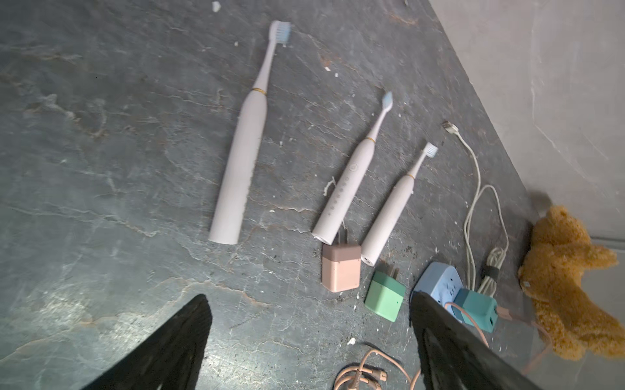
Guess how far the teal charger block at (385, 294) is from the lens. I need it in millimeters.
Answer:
about 272mm
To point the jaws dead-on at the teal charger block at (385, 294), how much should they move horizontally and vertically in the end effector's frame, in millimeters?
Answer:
right: 91mm, down: 147mm
